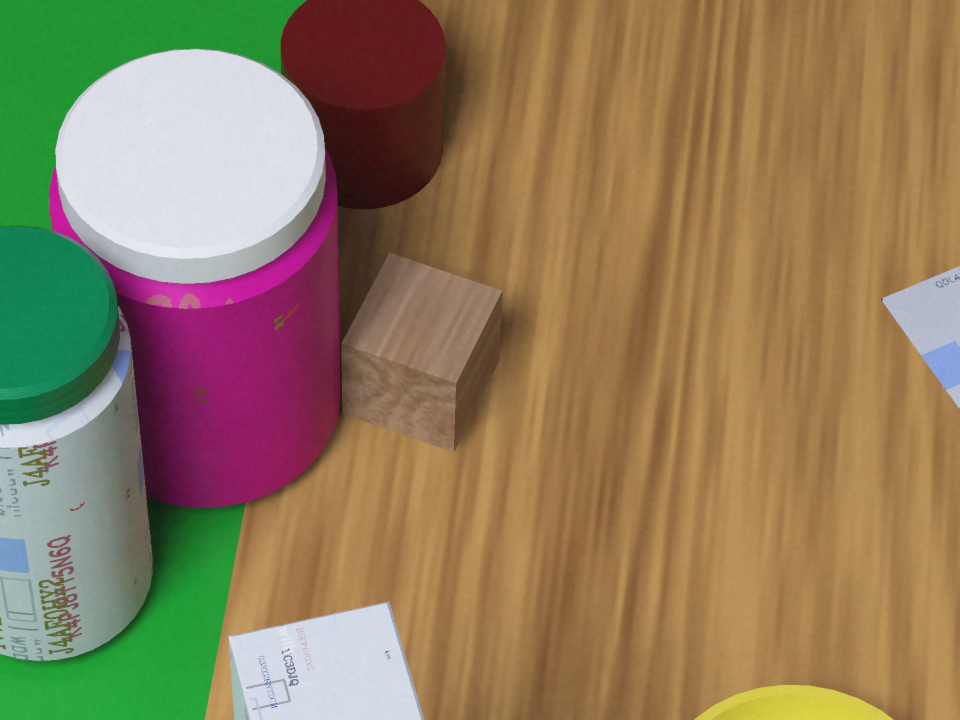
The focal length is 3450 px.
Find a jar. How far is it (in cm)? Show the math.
Position in the image: (212, 264)
Endpoints: (118, 302), (337, 235)
Size in the image = sqrt((337 - 118)^2 + (302 - 235)^2) = 229 px
Physical size ≈ 6.4 cm
Distance = focal length * physical size / size in the image = 3450 * 6.4 / 229 = 96.4 cm
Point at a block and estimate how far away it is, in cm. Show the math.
Position in the image: (421, 352)
Endpoints: (392, 430), (447, 272)
Size in the image = sqrt((447 - 392)^2 + (430 - 272)^2) = 167 px
Physical size ≈ 5.0 cm
Distance = focal length * physical size / size in the image = 3450 * 5.0 / 167 = 103.3 cm
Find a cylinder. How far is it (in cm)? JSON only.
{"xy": [371, 92], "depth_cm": 103.5}
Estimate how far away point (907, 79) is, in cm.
110.7
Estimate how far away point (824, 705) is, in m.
0.949
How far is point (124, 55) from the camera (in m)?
1.105
